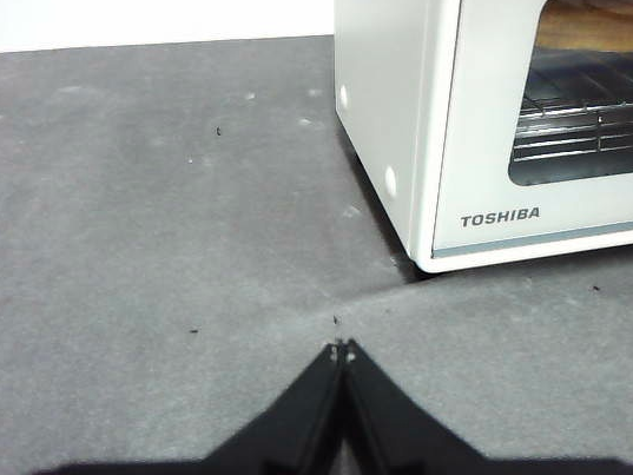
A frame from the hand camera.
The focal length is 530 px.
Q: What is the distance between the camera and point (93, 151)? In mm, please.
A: I'd estimate 449 mm.
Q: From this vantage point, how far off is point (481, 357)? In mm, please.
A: It's about 255 mm away.
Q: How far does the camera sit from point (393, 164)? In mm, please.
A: Somewhere near 281 mm.
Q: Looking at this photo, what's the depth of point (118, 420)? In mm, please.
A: Around 238 mm.
